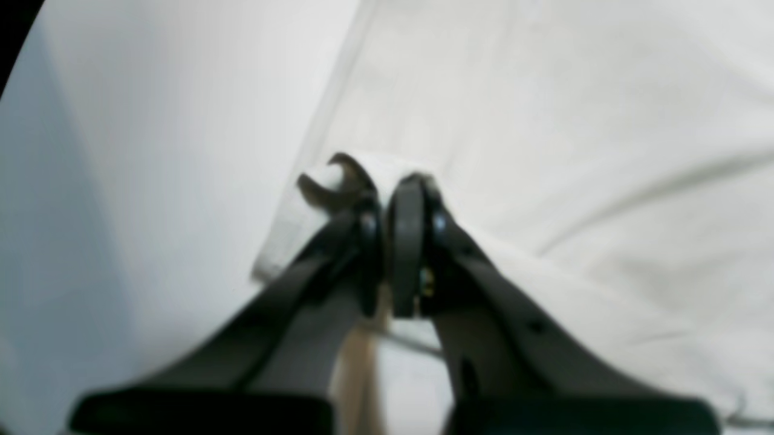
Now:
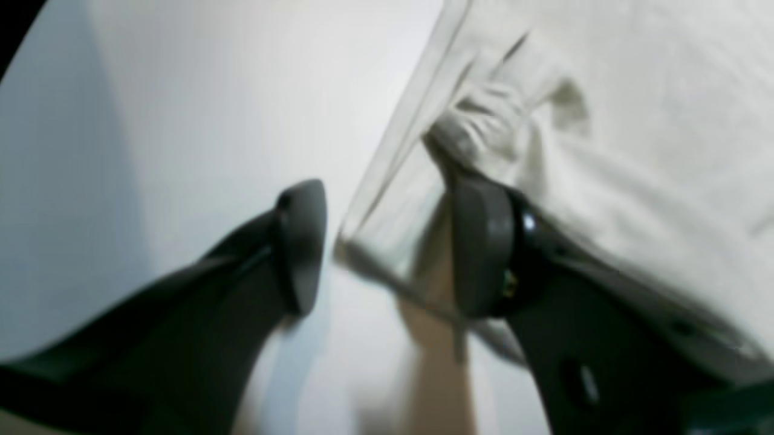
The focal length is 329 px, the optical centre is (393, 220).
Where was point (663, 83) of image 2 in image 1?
[514, 115]
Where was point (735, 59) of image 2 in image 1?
[577, 91]
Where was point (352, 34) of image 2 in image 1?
[262, 92]
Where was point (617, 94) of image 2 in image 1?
[475, 127]
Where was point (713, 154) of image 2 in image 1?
[554, 171]
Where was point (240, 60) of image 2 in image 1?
[176, 117]
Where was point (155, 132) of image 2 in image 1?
[116, 177]
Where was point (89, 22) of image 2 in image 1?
[58, 93]
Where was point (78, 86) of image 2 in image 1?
[55, 144]
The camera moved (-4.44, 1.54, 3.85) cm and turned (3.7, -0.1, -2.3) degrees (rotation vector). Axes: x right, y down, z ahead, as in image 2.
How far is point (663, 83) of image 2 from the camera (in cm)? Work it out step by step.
In image 1: (514, 115)
Lens distortion: small
Without the rotation = (514, 115) rotated by (-3.7, 0.1, 2.3) degrees = (516, 143)
Shift in x = 516 - 663 = -147 px
Pixels from centre = 516 - 393 = 123 px
Depth = (focal length * move right - pixels from centre * move ahead) / shift = (329 * (-4.44) - 123 * 3.85) / (-147) = (-1460.76 - 473.55) / (-147) = -1934.31 / (-147) = 13.2 cm
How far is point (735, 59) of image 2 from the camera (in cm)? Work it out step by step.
In image 1: (577, 91)
Lens distortion: too large to triangulate
Depth: about 13.1 cm
